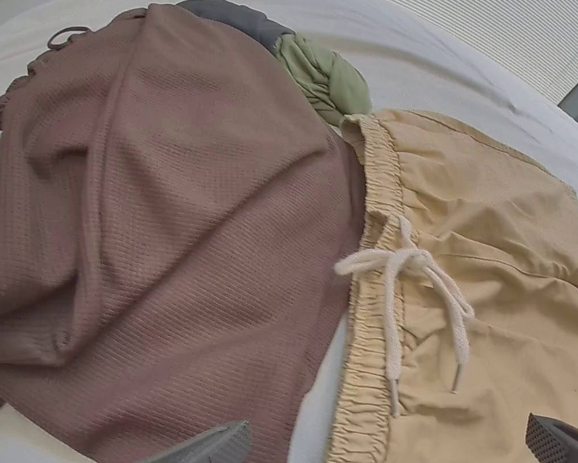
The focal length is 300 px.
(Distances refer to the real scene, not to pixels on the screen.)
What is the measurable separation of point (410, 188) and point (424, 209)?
0.020 meters

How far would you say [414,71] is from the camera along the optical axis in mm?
452

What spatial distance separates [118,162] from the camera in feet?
0.485

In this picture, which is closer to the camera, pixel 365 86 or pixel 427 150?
pixel 427 150

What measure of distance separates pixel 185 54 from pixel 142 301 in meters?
0.173

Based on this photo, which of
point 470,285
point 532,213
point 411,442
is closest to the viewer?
point 411,442

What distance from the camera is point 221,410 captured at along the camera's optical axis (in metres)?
0.117

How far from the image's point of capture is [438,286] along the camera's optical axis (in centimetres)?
16.8

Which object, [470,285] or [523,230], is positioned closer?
[470,285]

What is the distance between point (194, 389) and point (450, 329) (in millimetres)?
148

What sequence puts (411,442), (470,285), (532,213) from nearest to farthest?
(411,442), (470,285), (532,213)

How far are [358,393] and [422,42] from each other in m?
0.766

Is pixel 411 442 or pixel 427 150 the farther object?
pixel 427 150

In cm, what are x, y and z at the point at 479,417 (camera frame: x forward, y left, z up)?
(14.0, -11.8, -12.1)

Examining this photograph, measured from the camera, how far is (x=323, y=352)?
0.525ft

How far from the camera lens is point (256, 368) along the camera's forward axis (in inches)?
5.23

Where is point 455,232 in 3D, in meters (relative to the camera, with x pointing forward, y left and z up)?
(0.206, -0.128, 0.002)

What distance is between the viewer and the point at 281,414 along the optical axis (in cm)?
12.2

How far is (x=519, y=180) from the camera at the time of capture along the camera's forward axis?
321mm

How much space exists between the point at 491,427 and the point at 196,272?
0.210 meters

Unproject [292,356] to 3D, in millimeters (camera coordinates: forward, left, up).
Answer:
(142, 0, -62)

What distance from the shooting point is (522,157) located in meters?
0.361

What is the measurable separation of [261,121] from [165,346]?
0.491ft
